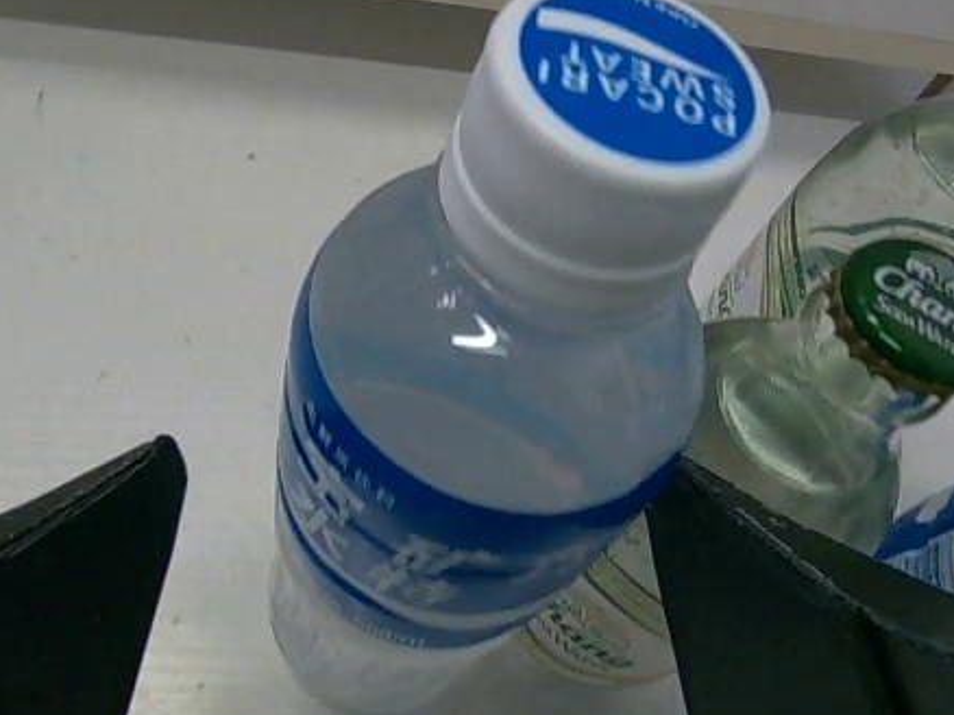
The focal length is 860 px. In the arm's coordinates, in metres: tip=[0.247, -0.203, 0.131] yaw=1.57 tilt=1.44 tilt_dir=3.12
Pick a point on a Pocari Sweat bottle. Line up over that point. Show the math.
Pocari Sweat bottle: at (495, 369)
Going straight down, the gripper lands at: (411, 466)
Error right in the picture ~ 0.000 m
Error up in the picture ~ -0.011 m (measured in the arm's xy plane; from this camera angle, the point appears above the landing spot)
Picture right, in the arm's axes = (cos(yaw), sin(yaw)) = (cos(1.57), sin(1.57)) = (0.001, 1.000)
Picture up, in the arm's axes = (-sin(yaw), cos(yaw)) = (-1.000, 0.001)
Move = error right * picture right + error up * picture up = 0.000 * (0.001, 1.000) + (-0.011) * (-1.000, 0.001) = (0.011, 0.000) m
New position = tip + move = (0.247, -0.203) + (0.011, 0.000) = (0.258, -0.203) m
Distance to move = sqrt(0.011**2 + 0.000**2) = 0.011 m
Already lined up (within 0.02 m)? 0.011 < 0.02, so yes
